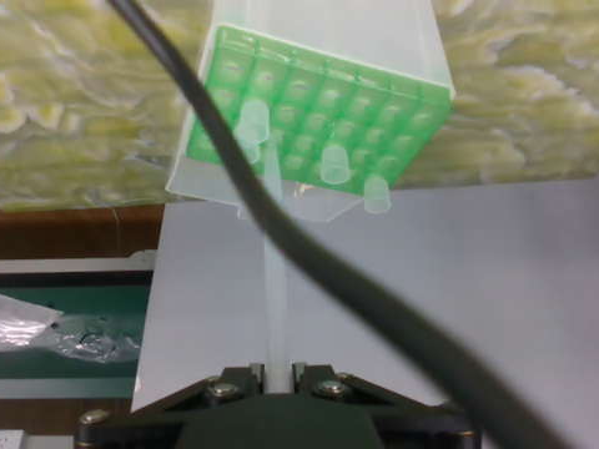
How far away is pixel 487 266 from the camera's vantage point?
2.212ft

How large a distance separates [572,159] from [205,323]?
15.95 inches

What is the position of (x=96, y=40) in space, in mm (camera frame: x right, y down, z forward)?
(-145, -131, 401)

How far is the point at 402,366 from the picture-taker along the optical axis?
62.7 cm

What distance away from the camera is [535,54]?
0.422m

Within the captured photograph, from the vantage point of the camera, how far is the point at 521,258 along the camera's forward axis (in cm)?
67.8

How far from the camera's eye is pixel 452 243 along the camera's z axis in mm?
687

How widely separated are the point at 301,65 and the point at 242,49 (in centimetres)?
2.8

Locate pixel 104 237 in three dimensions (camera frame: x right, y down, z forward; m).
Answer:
(-0.667, 0.045, 1.918)

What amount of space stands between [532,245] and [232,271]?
1.180 feet

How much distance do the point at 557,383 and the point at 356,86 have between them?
1.576 ft

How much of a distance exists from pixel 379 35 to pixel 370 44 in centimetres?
1.1

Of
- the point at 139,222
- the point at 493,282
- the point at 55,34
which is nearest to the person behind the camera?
the point at 55,34

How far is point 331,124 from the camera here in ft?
0.943

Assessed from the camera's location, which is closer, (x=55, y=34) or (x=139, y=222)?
(x=55, y=34)

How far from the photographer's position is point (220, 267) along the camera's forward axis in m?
0.658

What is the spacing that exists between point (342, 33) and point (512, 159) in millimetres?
308

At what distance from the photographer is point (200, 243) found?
0.672 m

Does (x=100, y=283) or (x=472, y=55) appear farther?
(x=100, y=283)

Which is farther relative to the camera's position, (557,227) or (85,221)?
(85,221)

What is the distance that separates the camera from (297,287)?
671mm

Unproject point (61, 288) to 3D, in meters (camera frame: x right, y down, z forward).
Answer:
(-0.388, 0.105, 0.917)

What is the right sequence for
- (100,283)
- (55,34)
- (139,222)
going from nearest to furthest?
1. (55,34)
2. (100,283)
3. (139,222)
